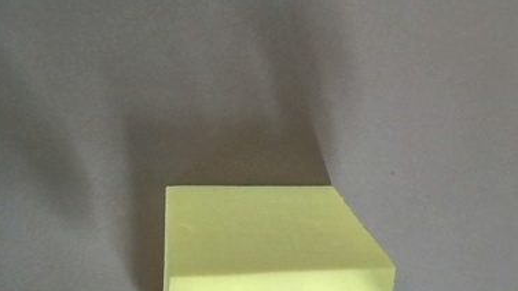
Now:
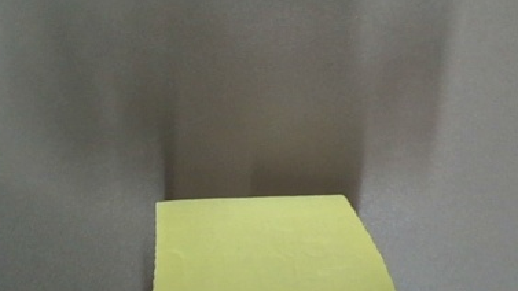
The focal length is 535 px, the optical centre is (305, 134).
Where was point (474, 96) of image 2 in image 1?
[89, 195]
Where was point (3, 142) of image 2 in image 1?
out of view
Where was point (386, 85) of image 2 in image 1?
out of view
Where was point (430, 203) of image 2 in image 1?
out of view
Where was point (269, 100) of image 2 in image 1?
out of view
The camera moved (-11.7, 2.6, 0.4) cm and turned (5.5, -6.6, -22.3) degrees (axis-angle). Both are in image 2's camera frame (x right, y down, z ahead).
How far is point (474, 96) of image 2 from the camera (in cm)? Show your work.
In image 1: (89, 195)
Lens distortion: small
Without the rotation = (89, 195) rotated by (-5.5, 6.6, 22.3) degrees = (139, 170)
Parallax in x = 139 - 474 = -335 px
Pixels from centre = 139 - 305 = -166 px
Depth = (focal length * move right - pixels from centre * move ahead) / parallax = (535 * (-11.7) - (-166) * 0.4) / (-335) = (-6259.5 - (-66.4)) / (-335) = -6193.1 / (-335) = 18.5 cm
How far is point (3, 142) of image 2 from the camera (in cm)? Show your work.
In image 1: out of view, so can't triangulate
Estimated depth ≈ 18.4 cm
